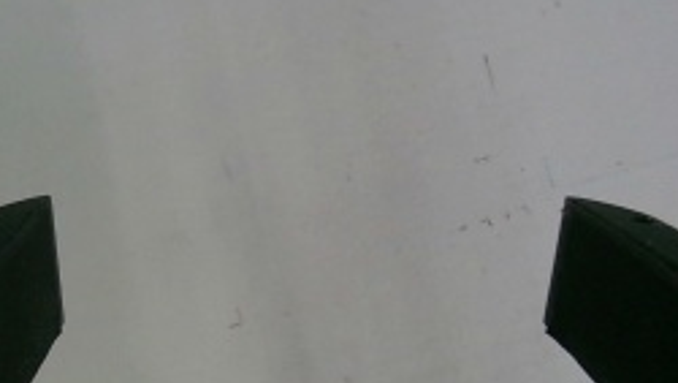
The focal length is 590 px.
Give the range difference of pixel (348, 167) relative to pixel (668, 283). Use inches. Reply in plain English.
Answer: Relative to the camera, pixel (348, 167) is deeper than pixel (668, 283) by 7 in.
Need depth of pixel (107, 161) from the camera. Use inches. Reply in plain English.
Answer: Relative to the camera, pixel (107, 161) sits at a depth of 10 in.
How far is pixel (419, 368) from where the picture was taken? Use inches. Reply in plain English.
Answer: Pixel (419, 368) lies at roughly 10 in from the camera.
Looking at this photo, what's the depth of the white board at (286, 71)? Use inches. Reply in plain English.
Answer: The white board at (286, 71) lies at roughly 10 in from the camera.
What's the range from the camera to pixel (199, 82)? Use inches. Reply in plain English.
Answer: Seen from the camera, pixel (199, 82) lies at a depth of 10 in.
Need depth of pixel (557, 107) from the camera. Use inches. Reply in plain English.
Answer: In camera coordinates, pixel (557, 107) has a depth of 11 in.
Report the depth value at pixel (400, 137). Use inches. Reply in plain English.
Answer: In camera coordinates, pixel (400, 137) has a depth of 10 in.
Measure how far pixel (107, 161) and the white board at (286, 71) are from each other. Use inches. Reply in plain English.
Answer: The Euclidean distance from pixel (107, 161) to the white board at (286, 71) measures 3 in.
